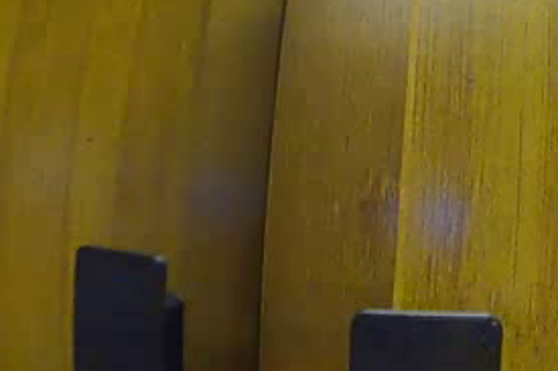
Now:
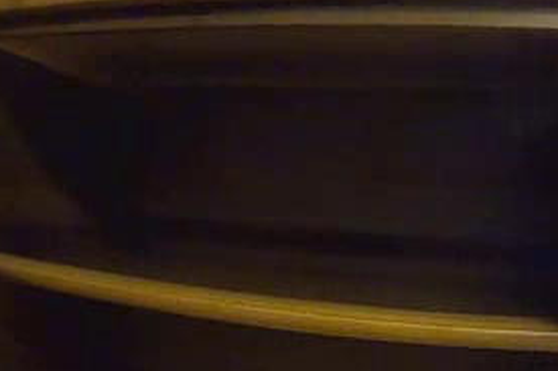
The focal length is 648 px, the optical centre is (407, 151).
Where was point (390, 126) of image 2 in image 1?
hidden
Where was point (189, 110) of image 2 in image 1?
hidden
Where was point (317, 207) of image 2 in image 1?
hidden
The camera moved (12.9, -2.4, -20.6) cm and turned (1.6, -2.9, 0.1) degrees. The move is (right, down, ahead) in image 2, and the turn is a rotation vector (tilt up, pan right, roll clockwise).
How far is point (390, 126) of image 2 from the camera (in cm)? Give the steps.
Same point in image 1: hidden, so can't triangulate
Estimated depth ≈ 72.5 cm
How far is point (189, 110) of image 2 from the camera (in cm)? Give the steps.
Same point in image 1: hidden, so can't triangulate
Estimated depth ≈ 75.7 cm
